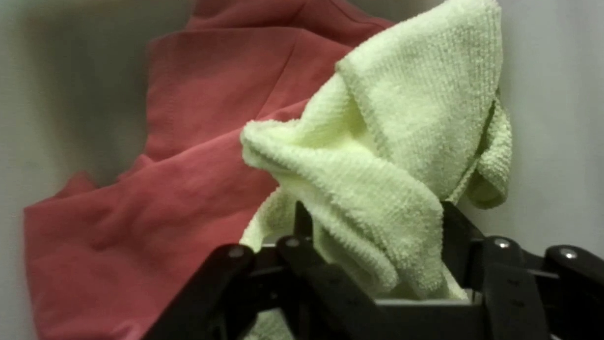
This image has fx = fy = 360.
Comparing how far pixel <409, 286> and pixel <298, 99> are from the camera, the nearer is pixel <409, 286>.
Comparing how far pixel <468, 63> and pixel <64, 113> are from the camera, the nearer is pixel <468, 63>.
Comparing how far pixel <364, 17> and pixel <357, 189> are from the camera, the nearer is pixel <357, 189>.
The photo places pixel <234, 32> at a depth of 18.3 cm.
Pixel <468, 63> and pixel <234, 32> sit about 11.1 cm from each other.
